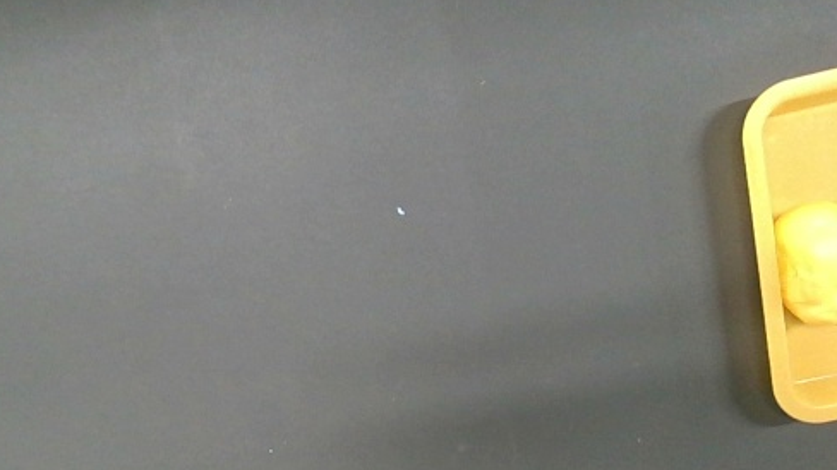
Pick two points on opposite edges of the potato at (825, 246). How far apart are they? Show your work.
Actual size: about 9.1 cm
Edge pixels: (820, 200), (835, 323)
Apparent size = sqrt((835 - 820)^2 + (323 - 200)^2) = 124 px
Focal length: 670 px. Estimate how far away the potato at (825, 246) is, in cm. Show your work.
Depth = focal length * actual size / apparent size = 670 * 9.1 / 124 = 49.2 cm
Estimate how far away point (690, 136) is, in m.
0.51
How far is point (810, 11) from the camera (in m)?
0.49
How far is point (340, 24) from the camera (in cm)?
50.4
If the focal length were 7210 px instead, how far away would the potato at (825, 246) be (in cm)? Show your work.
Depth = focal length * actual size / apparent size = 7210 * 9.1 / 124 = 529.1 cm
